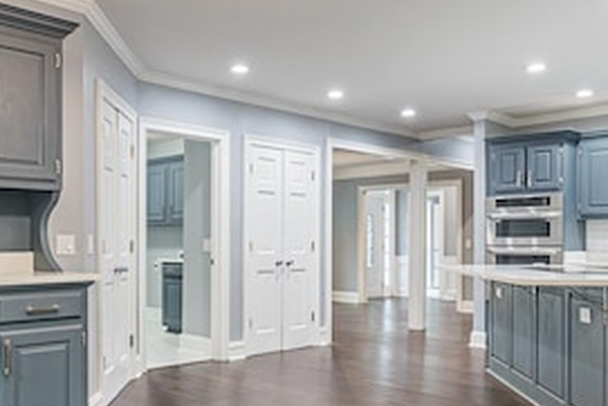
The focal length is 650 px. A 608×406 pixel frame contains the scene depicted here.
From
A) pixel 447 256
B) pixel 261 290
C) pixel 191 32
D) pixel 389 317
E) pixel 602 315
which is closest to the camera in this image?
pixel 602 315

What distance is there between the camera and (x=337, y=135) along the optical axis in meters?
7.26

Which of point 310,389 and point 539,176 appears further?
point 539,176

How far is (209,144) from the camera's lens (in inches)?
240

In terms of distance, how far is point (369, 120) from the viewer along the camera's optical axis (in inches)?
293

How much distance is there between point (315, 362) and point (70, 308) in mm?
3222

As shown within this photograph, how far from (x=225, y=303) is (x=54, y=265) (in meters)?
2.73

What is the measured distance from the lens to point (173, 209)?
800 cm

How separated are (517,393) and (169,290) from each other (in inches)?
161

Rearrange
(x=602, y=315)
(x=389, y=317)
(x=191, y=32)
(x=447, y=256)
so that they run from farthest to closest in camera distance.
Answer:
(x=447, y=256)
(x=389, y=317)
(x=191, y=32)
(x=602, y=315)

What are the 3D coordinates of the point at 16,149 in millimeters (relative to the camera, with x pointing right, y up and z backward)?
(-1472, 271, -3233)

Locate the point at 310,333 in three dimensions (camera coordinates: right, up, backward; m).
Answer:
(0.05, -1.38, -6.82)

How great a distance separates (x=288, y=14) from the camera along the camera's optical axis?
404 centimetres

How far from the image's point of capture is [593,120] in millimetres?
7000

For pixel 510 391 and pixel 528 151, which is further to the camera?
pixel 528 151

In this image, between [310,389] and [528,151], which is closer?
[310,389]

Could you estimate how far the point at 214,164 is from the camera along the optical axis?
5.99 meters

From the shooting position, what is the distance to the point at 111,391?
441 cm

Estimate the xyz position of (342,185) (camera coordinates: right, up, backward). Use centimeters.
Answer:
(65, 31, -1188)

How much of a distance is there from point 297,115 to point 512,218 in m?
2.50

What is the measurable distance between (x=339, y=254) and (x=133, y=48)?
7.90 meters

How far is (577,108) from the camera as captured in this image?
701 cm

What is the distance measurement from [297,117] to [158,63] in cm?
198
